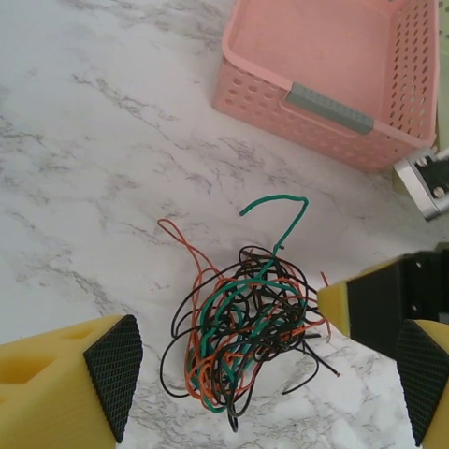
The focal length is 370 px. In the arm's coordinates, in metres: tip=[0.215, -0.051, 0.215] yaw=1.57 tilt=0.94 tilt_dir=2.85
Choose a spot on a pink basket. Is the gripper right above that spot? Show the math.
Pink basket: pixel (335, 75)
Spot straight below the gripper: (169, 355)
Error right in the picture ≈ 0.157 m
Error up in the picture ≈ 0.318 m
Picture right, in the arm's axes = (cos(yaw), sin(yaw)) = (cos(1.57), sin(1.57)) = (0.001, 1.000)
Picture up, in the arm's axes = (-sin(yaw), cos(yaw)) = (-1.000, 0.001)
Move = error right × picture right + error up × picture up = 0.157 × (0.001, 1.000) + 0.318 × (-1.000, 0.001) = (-0.318, 0.157) m
New position = tip + move = (0.215, -0.051) + (-0.318, 0.157) = (-0.103, 0.106) m
Distance to move = √((-0.318)² + 0.157²) = 0.355 m
Lined up (within 0.02 m)? 0.355 ≥ 0.02, so no
